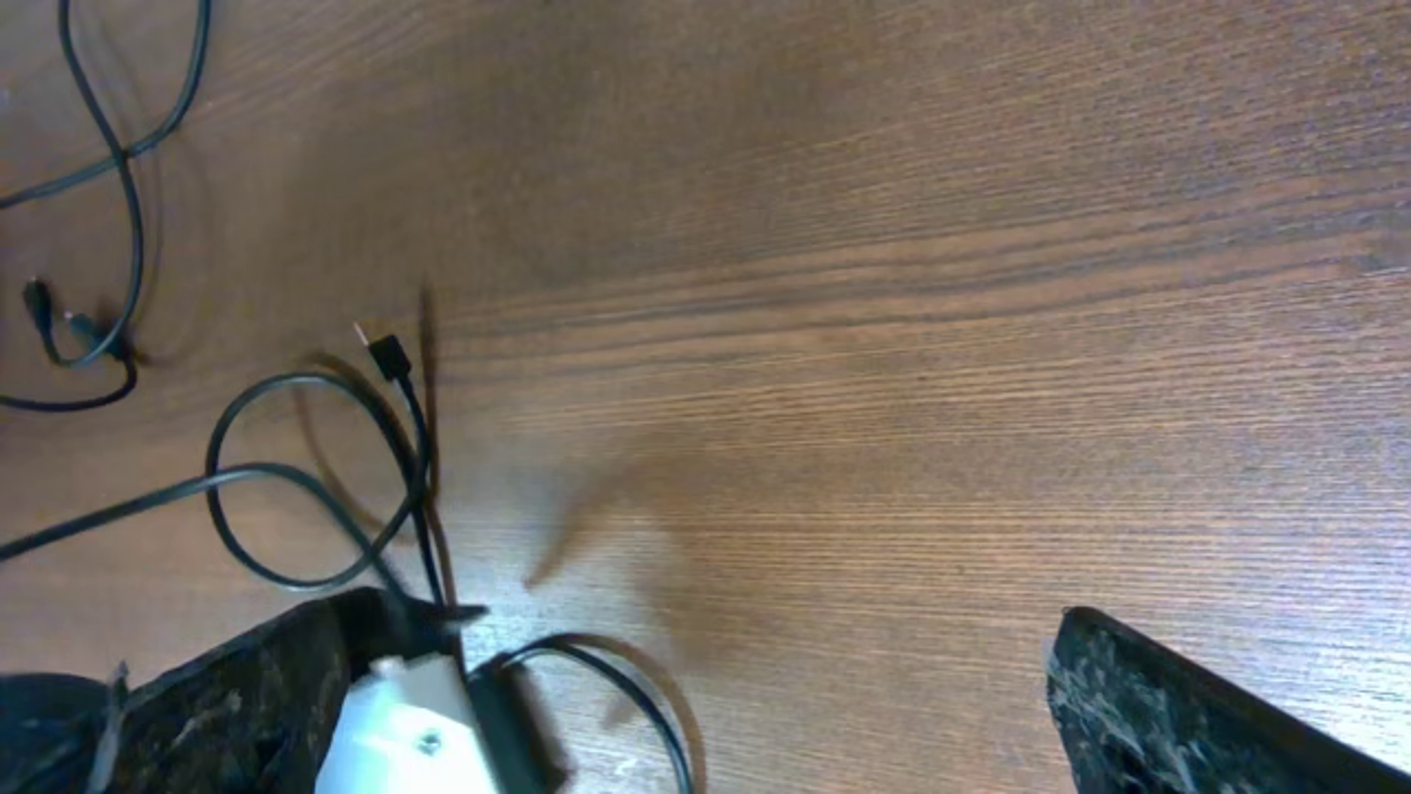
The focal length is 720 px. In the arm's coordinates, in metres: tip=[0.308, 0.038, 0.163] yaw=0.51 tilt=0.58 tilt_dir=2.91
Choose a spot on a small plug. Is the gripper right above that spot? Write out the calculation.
Small plug: pixel (393, 365)
Going straight down, the gripper lands at: (919, 473)
Gap right in the picture: about -0.254 m
Gap up in the picture: about 0.037 m
Picture right, in the arm's axes = (cos(yaw), sin(yaw)) = (cos(0.51), sin(0.51)) = (0.873, 0.488)
Picture up, in the arm's axes = (-sin(yaw), cos(yaw)) = (-0.488, 0.873)
Move = gap right * picture right + gap up * picture up = -0.254 * (0.873, 0.488) + 0.037 * (-0.488, 0.873) = (-0.240, -0.092) m
New position = tip + move = (0.308, 0.038) + (-0.240, -0.092) = (0.068, -0.054) m
Distance to move = sqrt((-0.240)^2 + (-0.092)^2) = 0.257 m
Lined up (within 0.02 m)? 0.257 >= 0.02, so no
